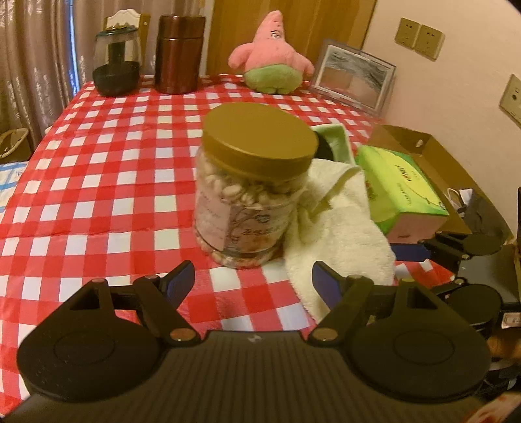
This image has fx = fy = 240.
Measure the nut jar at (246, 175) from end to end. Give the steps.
Physical size ≈ 15.8 cm
Edge pixels: (218, 262), (269, 106)
Apparent size = √((269 − 218)² + (262 − 106)²) = 164 px
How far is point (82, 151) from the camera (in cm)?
31.7
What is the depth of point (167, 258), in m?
0.23
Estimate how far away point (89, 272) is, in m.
0.20
